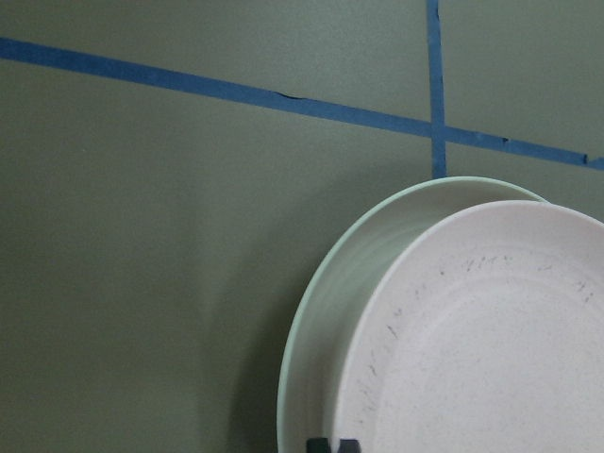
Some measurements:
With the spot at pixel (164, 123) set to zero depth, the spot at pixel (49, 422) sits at -3.5 cm.
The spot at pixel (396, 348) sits 19.6 cm from the camera.
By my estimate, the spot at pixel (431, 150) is 26.2 cm from the camera.
